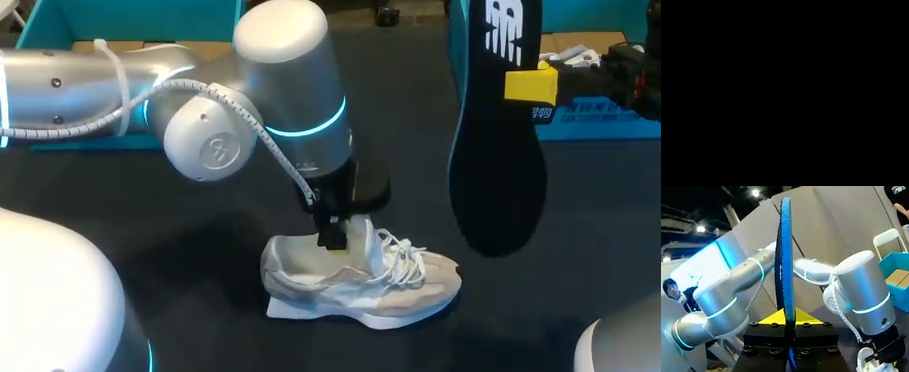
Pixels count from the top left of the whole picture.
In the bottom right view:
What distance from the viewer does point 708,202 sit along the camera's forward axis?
4.513 m

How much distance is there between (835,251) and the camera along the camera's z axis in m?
1.861

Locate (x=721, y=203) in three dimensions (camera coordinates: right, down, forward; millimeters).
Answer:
(-2691, -2993, 5005)

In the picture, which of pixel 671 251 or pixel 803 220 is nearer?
pixel 803 220

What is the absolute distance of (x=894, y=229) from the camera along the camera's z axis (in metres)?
1.538

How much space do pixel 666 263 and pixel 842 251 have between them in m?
4.056

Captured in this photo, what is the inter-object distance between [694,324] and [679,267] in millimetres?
1950

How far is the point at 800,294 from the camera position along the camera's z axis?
1.899 m

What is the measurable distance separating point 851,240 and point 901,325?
65.65 inches

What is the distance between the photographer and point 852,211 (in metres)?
1.713

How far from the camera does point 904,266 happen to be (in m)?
0.710

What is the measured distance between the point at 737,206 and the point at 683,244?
2.955 meters

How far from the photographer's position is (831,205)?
1.765 m

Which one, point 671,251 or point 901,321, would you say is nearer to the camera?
point 901,321

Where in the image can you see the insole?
[785,251]

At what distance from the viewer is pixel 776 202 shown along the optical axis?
1577 mm

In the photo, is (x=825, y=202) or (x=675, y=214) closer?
(x=825, y=202)

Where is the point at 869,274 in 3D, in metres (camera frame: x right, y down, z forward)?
(0.164, -0.004, 0.250)
